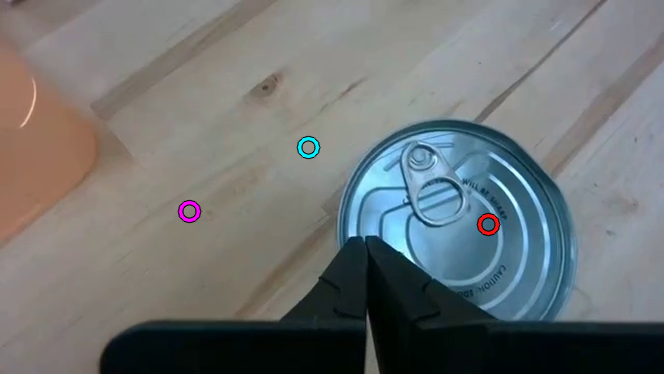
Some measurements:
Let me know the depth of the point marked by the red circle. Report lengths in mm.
144 millimeters
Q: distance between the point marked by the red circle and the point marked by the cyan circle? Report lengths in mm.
86 millimeters
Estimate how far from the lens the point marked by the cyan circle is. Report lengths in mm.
156 millimeters
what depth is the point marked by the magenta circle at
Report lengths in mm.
146 millimeters
